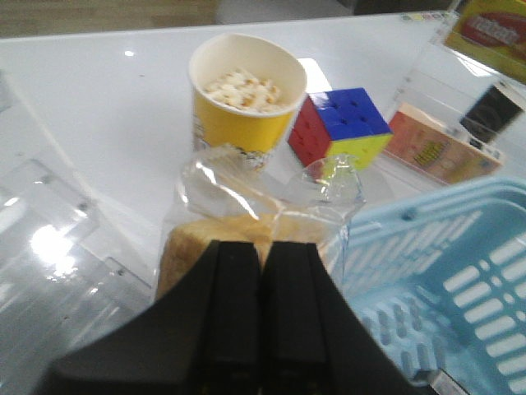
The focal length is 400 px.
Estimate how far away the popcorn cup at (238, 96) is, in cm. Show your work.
Actual size ~ 10.4 cm
Opposite edges: (192, 82), (296, 114)
Size in the image = sqrt((296 - 192)**2 + (114 - 82)**2) = 109 px
Depth = focal length * actual size / size in the image = 400 * 10.4 / 109 = 38.2 cm
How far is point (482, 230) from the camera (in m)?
0.40
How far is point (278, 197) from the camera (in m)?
0.16
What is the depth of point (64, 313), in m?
0.41
